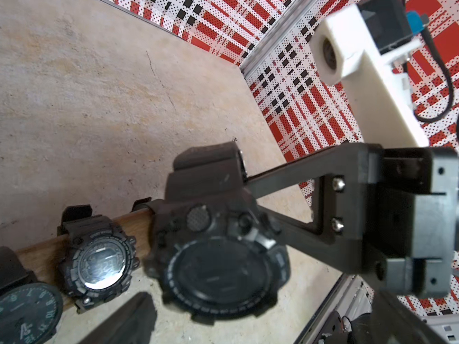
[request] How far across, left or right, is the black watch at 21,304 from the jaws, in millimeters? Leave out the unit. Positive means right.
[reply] -148
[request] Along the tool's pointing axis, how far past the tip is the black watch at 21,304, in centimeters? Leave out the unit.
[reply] 3.1
